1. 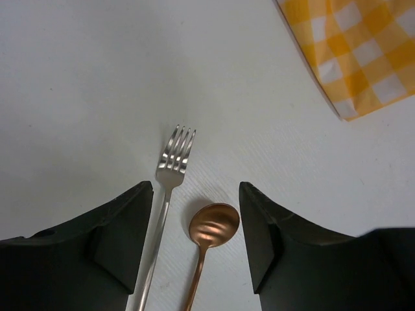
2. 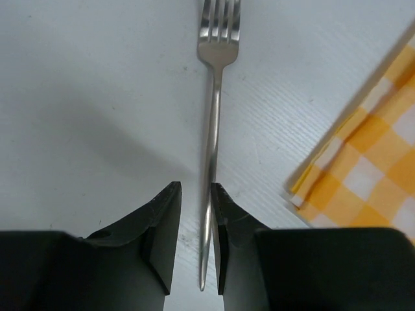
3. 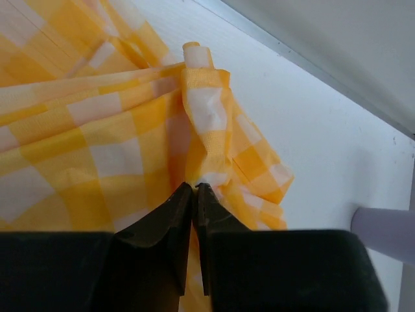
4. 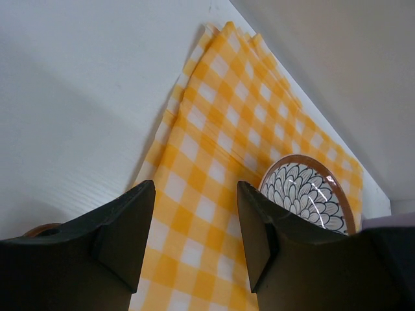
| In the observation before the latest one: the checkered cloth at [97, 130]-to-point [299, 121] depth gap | 0.160 meters |
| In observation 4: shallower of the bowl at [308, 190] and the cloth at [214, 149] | the cloth |
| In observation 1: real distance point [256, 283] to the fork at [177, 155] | 0.149 meters |
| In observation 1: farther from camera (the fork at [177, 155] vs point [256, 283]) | the fork at [177, 155] |
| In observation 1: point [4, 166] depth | 0.189 meters |
